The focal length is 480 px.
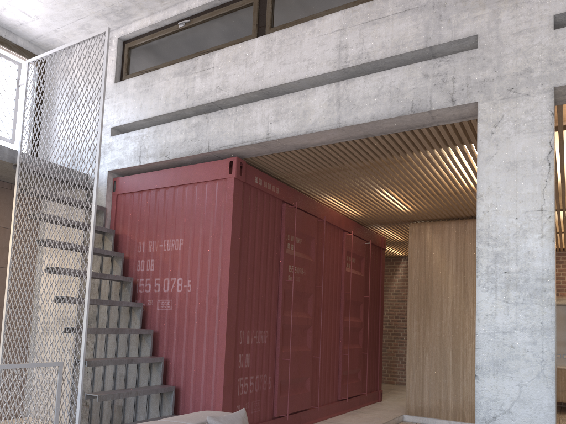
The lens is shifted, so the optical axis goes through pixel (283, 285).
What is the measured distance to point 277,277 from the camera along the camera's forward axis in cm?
592

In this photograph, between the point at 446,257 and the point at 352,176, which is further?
the point at 446,257

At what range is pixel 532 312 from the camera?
3.48 m

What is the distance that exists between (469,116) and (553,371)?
217cm

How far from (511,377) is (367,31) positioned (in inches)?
126

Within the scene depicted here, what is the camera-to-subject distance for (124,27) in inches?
241

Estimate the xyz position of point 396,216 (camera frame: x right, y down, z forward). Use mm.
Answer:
(1823, -1111, 7816)

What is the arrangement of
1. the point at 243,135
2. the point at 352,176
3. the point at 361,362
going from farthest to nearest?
1. the point at 361,362
2. the point at 352,176
3. the point at 243,135

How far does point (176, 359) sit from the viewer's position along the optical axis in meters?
5.33

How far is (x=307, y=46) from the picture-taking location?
469 centimetres

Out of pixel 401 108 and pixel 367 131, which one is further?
pixel 367 131

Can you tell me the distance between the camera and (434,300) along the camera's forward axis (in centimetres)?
769

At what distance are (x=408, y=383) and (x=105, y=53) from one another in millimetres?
6156

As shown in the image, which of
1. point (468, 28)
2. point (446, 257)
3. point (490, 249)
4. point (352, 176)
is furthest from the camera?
point (446, 257)

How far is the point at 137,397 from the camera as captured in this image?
5.41 meters

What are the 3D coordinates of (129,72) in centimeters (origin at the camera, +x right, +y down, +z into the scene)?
(-194, -269, 614)

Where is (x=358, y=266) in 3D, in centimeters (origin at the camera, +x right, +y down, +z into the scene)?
(127, -30, 816)

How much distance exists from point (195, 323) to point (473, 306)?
4405mm

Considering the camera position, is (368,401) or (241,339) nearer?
(241,339)

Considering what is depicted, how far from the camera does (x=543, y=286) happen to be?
346 cm

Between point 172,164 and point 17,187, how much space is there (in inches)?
66.0

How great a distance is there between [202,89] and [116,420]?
152 inches

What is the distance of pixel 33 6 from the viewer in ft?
19.1
